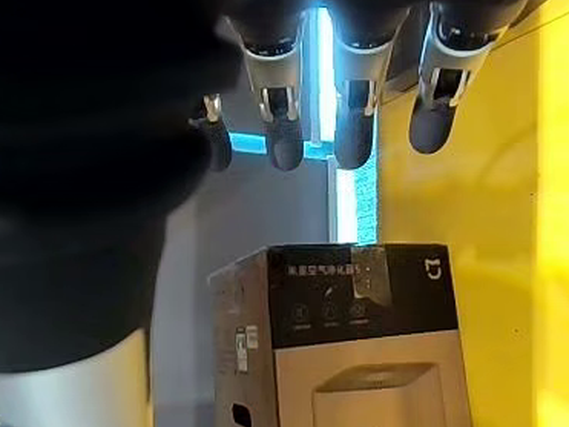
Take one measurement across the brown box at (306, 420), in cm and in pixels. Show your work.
True size ≈ 32.5 cm
Endpoints: (216, 426), (469, 410)
Size in pixels = sqrt((469 - 216)^2 + (426 - 410)^2) = 254 px
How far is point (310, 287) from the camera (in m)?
0.530
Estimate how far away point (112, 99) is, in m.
0.054
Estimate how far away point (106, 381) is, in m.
0.085
